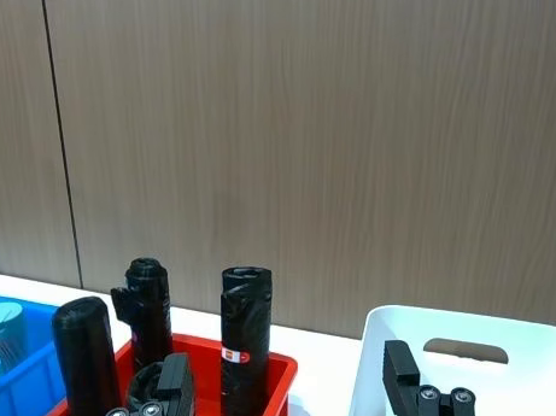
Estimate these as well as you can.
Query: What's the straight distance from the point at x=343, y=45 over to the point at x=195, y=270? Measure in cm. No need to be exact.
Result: Just about 36 centimetres.
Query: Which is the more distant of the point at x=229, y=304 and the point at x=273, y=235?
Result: The point at x=273, y=235 is the more distant one.
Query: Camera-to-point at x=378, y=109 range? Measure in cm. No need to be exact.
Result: It's 53 centimetres away.
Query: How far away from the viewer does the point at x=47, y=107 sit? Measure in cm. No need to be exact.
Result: That's 66 centimetres.
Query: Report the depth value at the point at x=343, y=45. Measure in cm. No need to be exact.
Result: Roughly 52 centimetres.
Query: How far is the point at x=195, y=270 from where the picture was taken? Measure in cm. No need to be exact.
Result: It's roughly 67 centimetres from the lens.
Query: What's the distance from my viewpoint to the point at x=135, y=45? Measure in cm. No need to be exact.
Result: Somewhere near 60 centimetres.
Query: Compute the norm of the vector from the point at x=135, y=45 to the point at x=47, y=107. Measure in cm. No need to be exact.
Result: About 17 centimetres.
